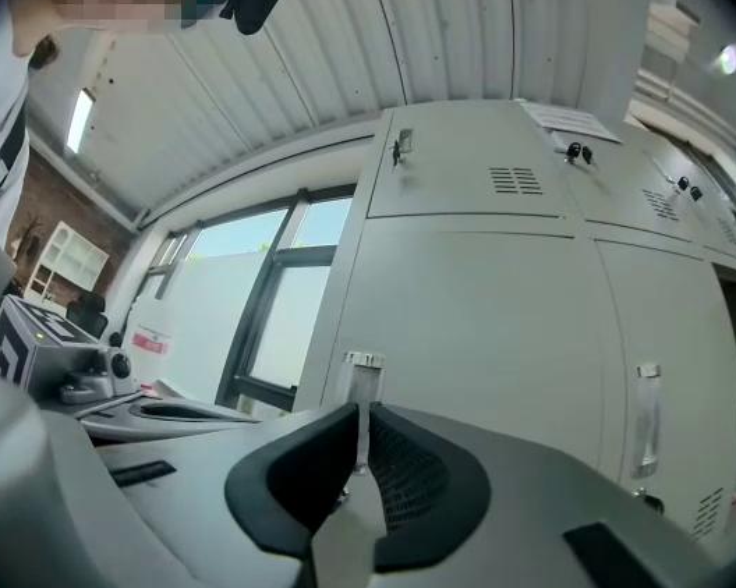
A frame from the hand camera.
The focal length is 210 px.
Query: Distance of pixel (322, 361) relative to pixel (480, 276) in m? Just the number.
Result: 0.178
Query: depth from camera for pixel (480, 276)
(in m) Just the number.
Result: 0.194
Query: Please report the distance between the lens and pixel (457, 429). (in m) Just the number.
Result: 0.075
Query: Distance of pixel (243, 369) from the lens in m? Just the number.
Result: 1.048
